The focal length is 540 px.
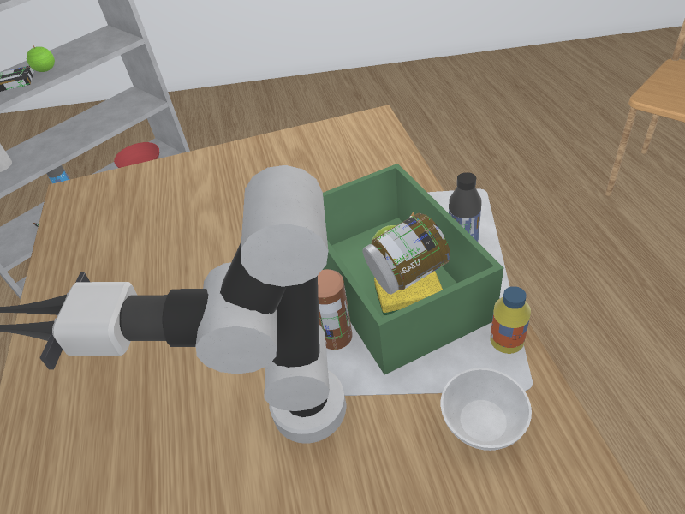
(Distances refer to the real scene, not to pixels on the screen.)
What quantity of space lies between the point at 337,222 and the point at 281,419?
0.380 meters

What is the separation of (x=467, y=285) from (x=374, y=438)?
24.5 cm

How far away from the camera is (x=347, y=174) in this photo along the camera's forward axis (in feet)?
3.798

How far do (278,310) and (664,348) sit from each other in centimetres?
172.1

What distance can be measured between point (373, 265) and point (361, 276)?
0.447ft

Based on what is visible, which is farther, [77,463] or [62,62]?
[62,62]

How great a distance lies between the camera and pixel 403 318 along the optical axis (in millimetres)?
730

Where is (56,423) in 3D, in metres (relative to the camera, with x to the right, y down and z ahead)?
(-0.427, 0.249, 0.806)

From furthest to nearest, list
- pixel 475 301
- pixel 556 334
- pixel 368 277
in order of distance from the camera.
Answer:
pixel 556 334 → pixel 368 277 → pixel 475 301

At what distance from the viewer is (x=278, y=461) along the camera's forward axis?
2.383 feet

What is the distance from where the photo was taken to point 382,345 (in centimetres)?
74.8

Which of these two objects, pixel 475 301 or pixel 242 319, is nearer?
pixel 242 319

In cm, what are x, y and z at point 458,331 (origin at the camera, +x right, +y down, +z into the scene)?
(17.5, 11.2, 81.6)

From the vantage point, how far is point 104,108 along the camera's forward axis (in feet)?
6.440

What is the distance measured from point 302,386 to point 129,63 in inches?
68.18

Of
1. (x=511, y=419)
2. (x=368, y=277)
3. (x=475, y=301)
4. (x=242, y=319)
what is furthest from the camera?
(x=368, y=277)

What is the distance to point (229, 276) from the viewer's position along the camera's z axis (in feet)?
1.752

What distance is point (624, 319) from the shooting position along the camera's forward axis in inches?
75.58

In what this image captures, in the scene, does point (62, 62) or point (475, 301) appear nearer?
point (475, 301)

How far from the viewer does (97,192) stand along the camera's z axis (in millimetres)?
1217

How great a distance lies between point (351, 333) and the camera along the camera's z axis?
0.842m

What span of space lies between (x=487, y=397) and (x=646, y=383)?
128.2cm

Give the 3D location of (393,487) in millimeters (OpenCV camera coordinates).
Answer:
(65, 292, 685)
